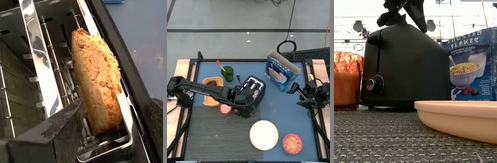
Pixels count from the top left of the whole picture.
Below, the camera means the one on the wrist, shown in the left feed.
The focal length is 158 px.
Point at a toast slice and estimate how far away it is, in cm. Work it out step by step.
Position in the image: (96, 80)
Opposite edges: (86, 30), (111, 128)
Apparent size = √((111 − 86)² + (128 − 30)²) = 101 px
Real size ≈ 7.6 cm
Distance = focal length × real size ÷ apparent size = 158 × 7.6 ÷ 101 = 11.9 cm
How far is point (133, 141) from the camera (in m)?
0.10
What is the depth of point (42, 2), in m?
0.14
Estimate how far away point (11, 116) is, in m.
0.13
